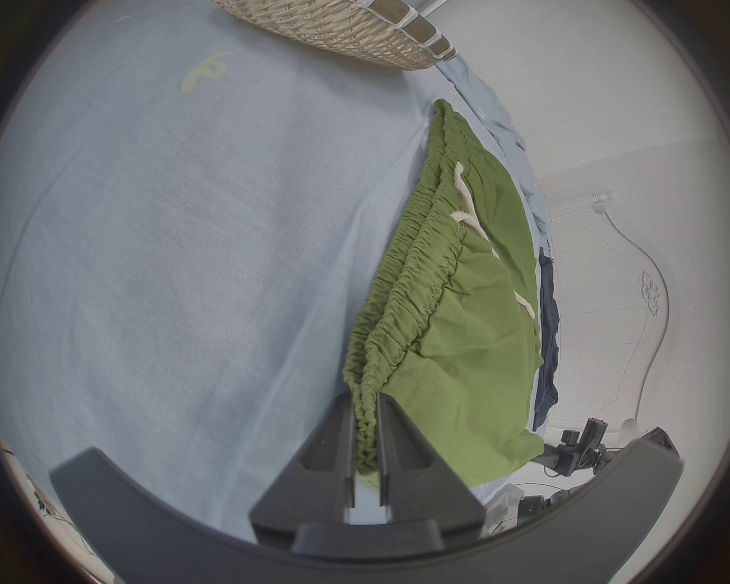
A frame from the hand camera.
Between point (358, 140) and point (202, 178), how far is it?
A. 25.5 cm
B. 15.9 cm
C. 41.0 cm
D. 9.9 cm

D.

What depth does the camera see point (497, 284) at?
A. 7.7 cm
B. 12.2 cm

B.

I need to know: is point (239, 262) over 20 cm from the camera?
A. Yes
B. No

B.

What margin of depth does point (422, 279) have over point (202, 178)?
A. 2.3 cm
B. 4.3 cm
C. 8.1 cm

B.

Which of point (284, 442) and point (358, 140) is the camera farther from?
A. point (358, 140)
B. point (284, 442)

A.

Is the gap between the camera and point (411, 343) smaller than 20 cm?
A. Yes
B. No

A.

